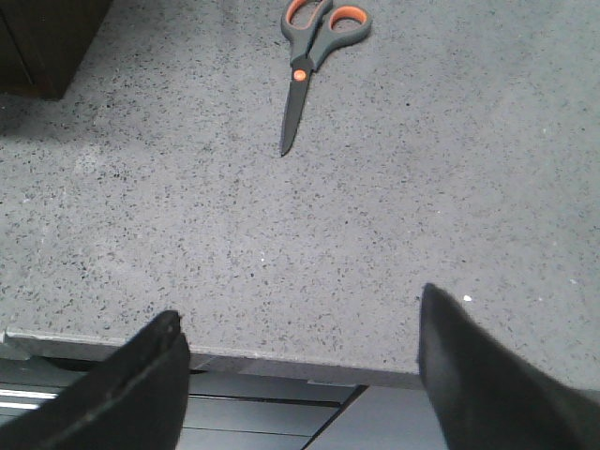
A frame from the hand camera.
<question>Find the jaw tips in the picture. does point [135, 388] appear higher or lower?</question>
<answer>lower</answer>
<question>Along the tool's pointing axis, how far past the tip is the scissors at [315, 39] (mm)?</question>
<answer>approximately 336 millimetres</answer>
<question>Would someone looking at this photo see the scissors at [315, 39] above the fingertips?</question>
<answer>yes</answer>
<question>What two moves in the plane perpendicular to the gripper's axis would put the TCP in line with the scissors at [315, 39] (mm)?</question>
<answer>10 millimetres right, 71 millimetres up</answer>
